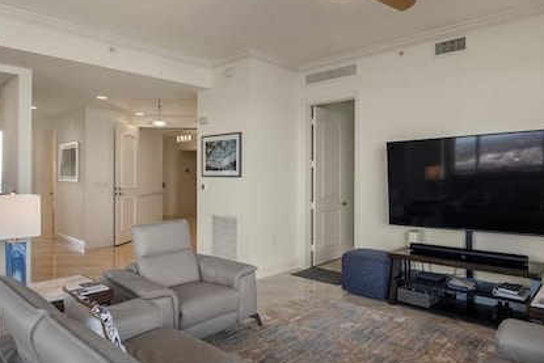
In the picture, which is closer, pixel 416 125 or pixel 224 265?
pixel 224 265

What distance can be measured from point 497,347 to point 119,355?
5.83ft

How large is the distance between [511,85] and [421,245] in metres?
1.86

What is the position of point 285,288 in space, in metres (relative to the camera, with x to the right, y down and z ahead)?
(0.17, 1.27, 4.49)

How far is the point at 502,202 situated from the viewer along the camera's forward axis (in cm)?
334

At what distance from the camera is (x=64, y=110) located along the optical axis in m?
7.49

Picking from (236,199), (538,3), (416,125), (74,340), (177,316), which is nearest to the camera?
(74,340)

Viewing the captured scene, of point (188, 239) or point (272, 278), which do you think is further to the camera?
point (272, 278)

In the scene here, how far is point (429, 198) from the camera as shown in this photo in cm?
386

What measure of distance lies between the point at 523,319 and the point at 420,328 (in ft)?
3.09

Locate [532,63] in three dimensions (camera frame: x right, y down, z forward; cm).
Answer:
(253, -114, 341)

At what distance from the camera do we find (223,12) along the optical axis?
370 centimetres

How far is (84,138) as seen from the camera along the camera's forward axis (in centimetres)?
710

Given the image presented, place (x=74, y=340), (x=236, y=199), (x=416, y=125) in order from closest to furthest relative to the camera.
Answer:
(x=74, y=340) < (x=416, y=125) < (x=236, y=199)

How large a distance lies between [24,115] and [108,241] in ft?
11.3

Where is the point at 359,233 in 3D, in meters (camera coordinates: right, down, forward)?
(1.15, 0.68, 4.81)

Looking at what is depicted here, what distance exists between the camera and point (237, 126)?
16.6 feet

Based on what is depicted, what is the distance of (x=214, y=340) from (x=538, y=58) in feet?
12.8

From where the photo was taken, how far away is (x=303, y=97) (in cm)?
548

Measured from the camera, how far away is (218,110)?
5.36m

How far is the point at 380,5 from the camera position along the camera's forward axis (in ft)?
11.4

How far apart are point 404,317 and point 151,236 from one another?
2.42m

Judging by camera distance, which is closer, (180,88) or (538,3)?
(538,3)
